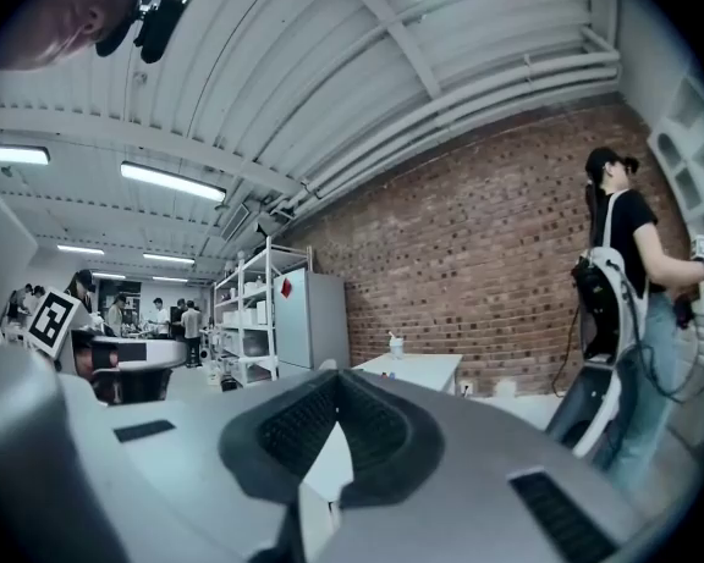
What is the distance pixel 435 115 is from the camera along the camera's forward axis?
3.903ft

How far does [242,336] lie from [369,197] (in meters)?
2.452

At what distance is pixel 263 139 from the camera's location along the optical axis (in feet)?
4.870

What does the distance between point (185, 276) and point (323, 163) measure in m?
4.883

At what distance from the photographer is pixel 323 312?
165.1cm

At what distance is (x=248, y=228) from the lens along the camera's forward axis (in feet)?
8.975

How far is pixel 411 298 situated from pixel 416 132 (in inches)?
57.82

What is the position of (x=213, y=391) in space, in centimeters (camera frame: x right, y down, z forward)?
(-207.7, 170.4, 214.0)

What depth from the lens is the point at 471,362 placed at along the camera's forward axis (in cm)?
121.7

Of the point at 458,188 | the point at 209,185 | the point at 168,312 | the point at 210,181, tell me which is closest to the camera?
the point at 458,188

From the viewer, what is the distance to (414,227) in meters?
1.595

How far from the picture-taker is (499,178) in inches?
45.25

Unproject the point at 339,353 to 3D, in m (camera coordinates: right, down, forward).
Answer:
(-0.118, 0.696, 1.713)

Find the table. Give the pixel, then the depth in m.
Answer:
(418, 370), 1.003 m

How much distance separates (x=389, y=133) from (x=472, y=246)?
114.9 cm

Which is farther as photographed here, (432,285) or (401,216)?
(401,216)

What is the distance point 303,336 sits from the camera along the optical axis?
58.18 inches

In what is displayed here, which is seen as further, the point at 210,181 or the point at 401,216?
the point at 210,181
